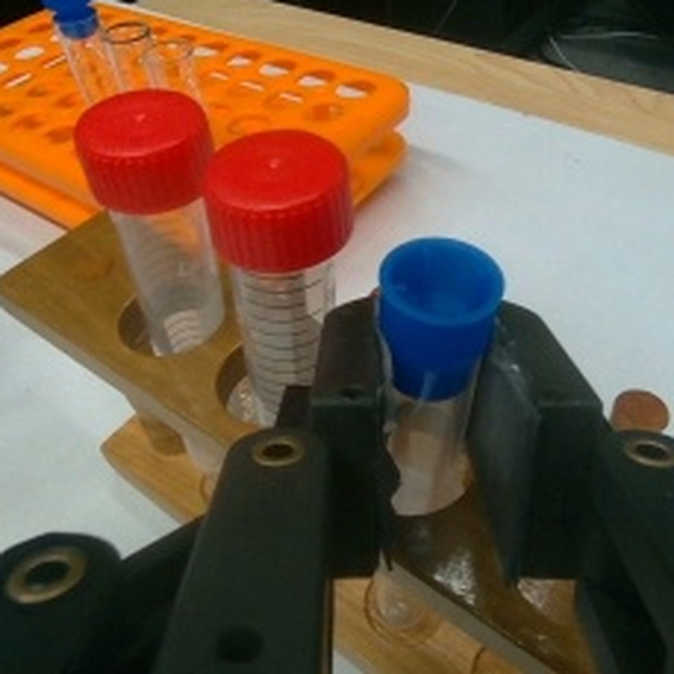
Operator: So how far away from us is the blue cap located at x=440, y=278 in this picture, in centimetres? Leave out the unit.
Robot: 7.5
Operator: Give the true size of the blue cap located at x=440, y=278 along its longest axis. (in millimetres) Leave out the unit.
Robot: 19
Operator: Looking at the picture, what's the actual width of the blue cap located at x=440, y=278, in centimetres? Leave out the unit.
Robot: 1.2
